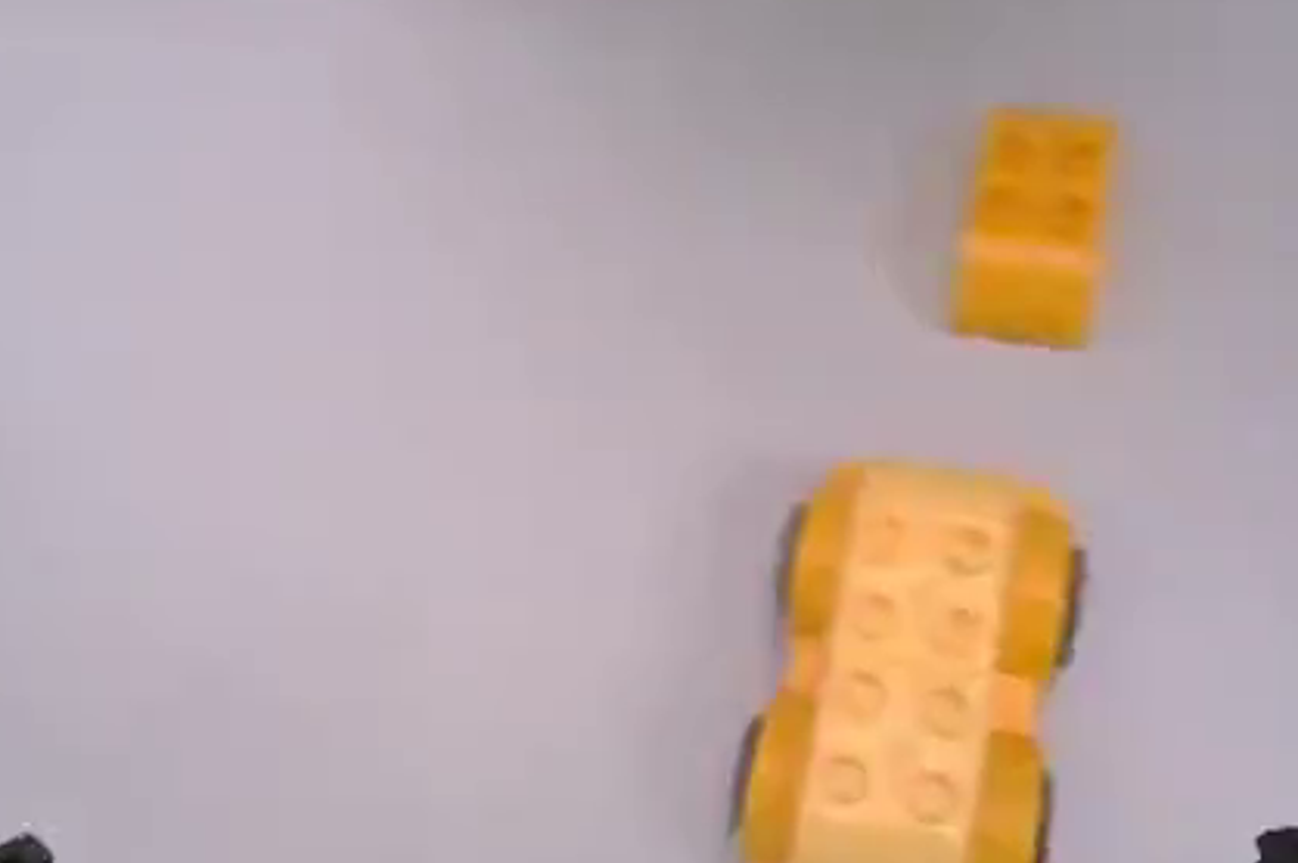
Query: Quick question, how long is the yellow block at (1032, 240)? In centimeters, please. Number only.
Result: 5.5
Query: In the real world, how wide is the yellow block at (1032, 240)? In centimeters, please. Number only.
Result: 3.1
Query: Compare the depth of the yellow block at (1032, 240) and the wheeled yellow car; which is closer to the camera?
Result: wheeled yellow car
